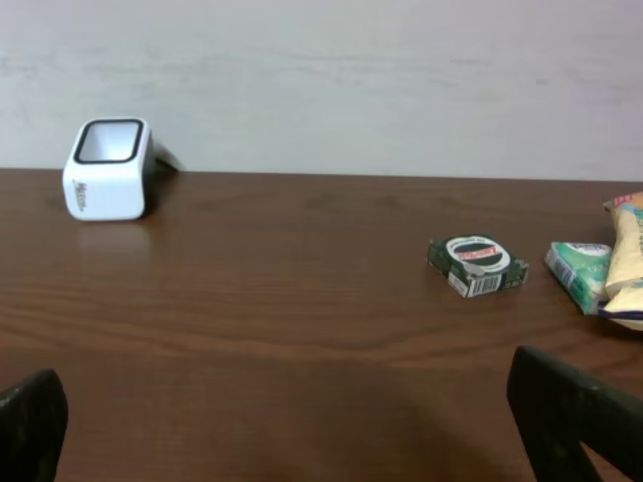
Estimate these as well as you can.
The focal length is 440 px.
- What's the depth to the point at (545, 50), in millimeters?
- 537 mm
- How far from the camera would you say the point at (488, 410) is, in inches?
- 11.7 in
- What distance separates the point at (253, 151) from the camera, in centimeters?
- 58.6 cm
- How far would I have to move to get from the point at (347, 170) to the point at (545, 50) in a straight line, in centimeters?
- 27.0 cm
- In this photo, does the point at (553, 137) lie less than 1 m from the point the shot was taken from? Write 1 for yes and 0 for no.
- 1
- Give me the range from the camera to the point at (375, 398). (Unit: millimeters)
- 298 mm
